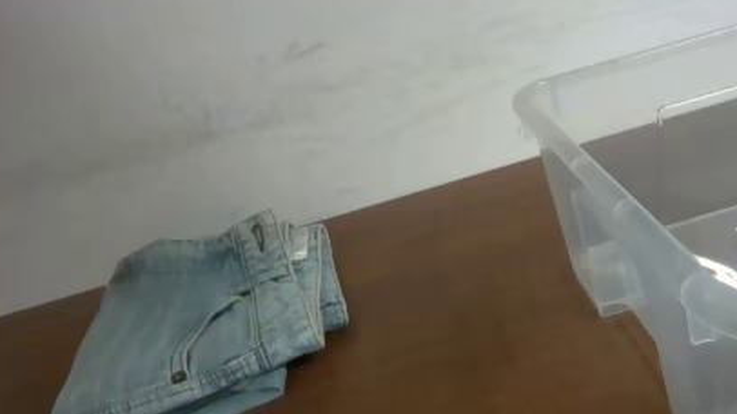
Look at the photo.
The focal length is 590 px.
Query: How far are the point at (324,325) and the point at (647,9) from each other?
a) 43.9 cm
b) 69.9 cm
Result: a) 43.9 cm
Query: how far between the point at (238,394) and the point at (717,255)
a) 33.7 cm
b) 23.2 cm
c) 16.0 cm
Result: a) 33.7 cm
Query: Find the depth of the point at (672,262).
a) 17.9 cm
b) 10.3 cm
c) 5.9 cm
Result: a) 17.9 cm
